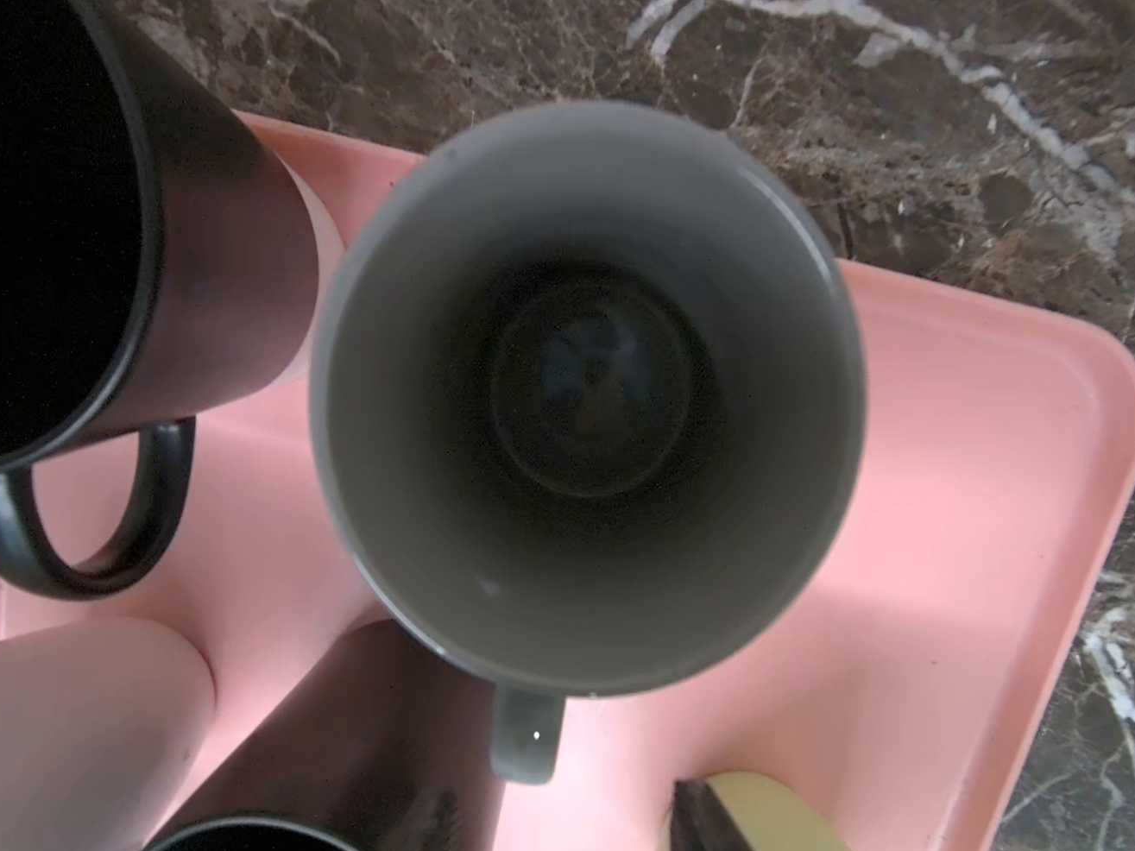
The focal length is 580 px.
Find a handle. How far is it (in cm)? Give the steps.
Position in the image: (525, 714)
Edge pixels: (492, 732), (558, 742)
Size in the image = sqrt((558 - 492)^2 + (742 - 732)^2) = 67 px
Actual size: about 1.2 cm
Distance = focal length * actual size / size in the image = 580 * 1.2 / 67 = 10.4 cm
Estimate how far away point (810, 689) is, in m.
0.210
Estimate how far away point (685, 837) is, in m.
0.087
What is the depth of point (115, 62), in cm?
8.8
